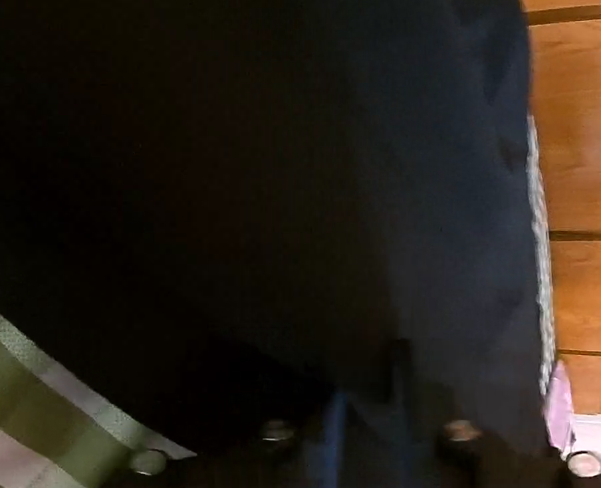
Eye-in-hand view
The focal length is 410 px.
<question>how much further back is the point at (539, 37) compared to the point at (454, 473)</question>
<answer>The gap is 367mm.</answer>
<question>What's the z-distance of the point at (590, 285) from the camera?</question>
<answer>Approximately 673mm.</answer>
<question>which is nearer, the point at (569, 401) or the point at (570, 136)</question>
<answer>the point at (570, 136)</answer>
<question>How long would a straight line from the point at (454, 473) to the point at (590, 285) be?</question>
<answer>It's about 814mm.</answer>
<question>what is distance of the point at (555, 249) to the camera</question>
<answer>Roughly 667mm.</answer>
